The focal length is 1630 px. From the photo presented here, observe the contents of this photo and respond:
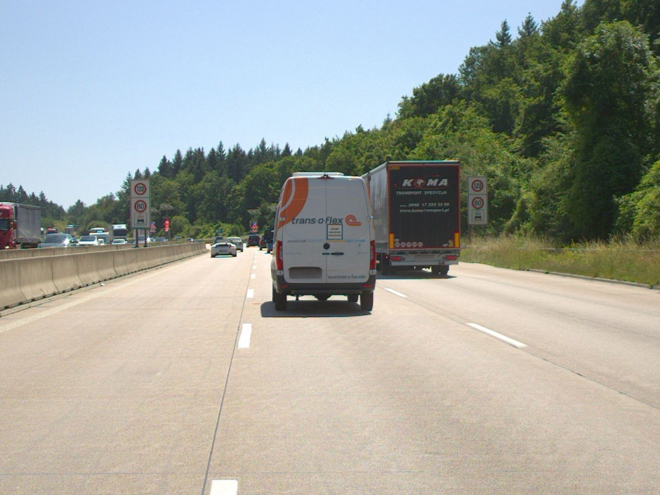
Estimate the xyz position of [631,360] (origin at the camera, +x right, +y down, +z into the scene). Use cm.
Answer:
(352, 131, 1910)

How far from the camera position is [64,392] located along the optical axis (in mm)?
15453

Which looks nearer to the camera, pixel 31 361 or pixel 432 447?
pixel 432 447

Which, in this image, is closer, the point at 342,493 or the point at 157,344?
the point at 342,493

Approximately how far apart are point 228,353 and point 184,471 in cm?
983

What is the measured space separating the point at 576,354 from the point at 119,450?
1000 centimetres

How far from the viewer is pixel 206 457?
1109cm

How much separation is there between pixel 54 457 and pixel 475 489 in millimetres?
3007

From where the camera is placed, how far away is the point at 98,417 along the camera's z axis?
13.3 metres

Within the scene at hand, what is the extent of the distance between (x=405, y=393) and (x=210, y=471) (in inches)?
202

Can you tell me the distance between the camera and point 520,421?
13.2 metres

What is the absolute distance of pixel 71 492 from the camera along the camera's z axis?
9.51 m

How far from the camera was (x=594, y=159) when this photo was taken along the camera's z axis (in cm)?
7304

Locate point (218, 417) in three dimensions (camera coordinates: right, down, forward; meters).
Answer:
(-0.91, 1.39, 13.36)

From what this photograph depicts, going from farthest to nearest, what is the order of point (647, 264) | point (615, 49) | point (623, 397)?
point (615, 49), point (647, 264), point (623, 397)

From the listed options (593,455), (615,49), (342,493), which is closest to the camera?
(342,493)

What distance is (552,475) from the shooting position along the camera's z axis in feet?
33.6

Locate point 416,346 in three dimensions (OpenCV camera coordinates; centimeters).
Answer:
(114, 130, 2152)

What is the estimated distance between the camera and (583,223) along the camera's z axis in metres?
75.8

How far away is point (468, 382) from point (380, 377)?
1.03m

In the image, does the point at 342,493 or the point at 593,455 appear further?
the point at 593,455

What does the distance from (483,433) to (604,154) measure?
202ft

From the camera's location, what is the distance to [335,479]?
1008cm
